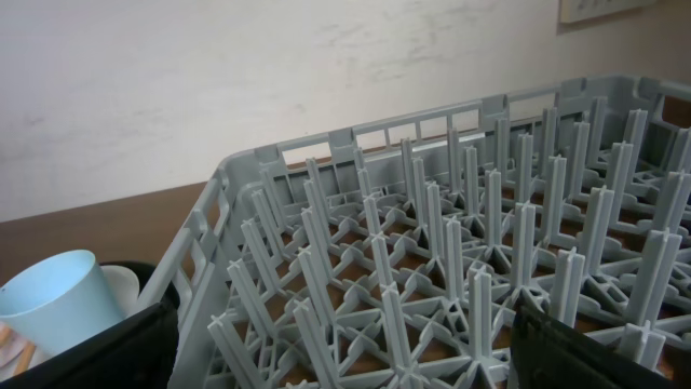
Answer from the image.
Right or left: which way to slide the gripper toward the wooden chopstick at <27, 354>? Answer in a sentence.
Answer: It's left for the wooden chopstick at <27, 354>.
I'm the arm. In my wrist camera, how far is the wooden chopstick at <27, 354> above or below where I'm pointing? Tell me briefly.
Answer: 8.0 inches down in the tool frame.
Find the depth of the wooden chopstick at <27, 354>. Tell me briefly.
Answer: 12.9 inches or so.
